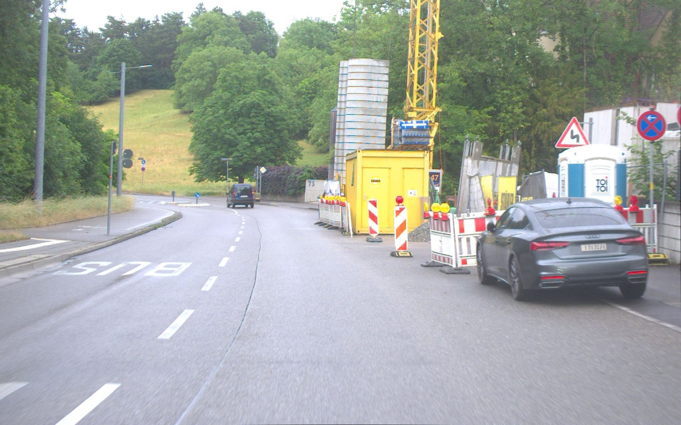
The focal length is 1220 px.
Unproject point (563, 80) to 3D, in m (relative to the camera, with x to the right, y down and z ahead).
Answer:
(10.31, -5.81, 55.70)

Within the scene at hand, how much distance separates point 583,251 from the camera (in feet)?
52.0

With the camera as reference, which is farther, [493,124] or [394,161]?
[493,124]

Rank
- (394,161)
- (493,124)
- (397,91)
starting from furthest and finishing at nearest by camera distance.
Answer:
(493,124)
(397,91)
(394,161)

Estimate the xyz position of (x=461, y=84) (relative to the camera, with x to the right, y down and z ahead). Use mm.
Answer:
(5499, -5460, 54088)

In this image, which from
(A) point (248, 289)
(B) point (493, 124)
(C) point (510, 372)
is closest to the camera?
(C) point (510, 372)

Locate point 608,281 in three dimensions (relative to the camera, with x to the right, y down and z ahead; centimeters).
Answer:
(360, 97, 1617)

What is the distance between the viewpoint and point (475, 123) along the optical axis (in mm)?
54677

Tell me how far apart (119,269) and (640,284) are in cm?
987

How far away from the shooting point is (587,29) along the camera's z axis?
56989 mm

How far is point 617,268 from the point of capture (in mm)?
16104

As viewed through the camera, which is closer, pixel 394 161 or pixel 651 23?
pixel 394 161

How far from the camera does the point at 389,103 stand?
159 feet

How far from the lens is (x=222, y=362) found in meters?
10.7

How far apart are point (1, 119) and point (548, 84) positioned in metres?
25.9

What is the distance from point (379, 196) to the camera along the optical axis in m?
40.9

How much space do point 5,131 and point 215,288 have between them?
65.9 ft

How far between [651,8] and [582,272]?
142 ft

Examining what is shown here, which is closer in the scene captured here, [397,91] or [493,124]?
[397,91]

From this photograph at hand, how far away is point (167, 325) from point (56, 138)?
38259mm

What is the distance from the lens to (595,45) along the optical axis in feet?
182

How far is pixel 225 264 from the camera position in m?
24.1

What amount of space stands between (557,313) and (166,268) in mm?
9070
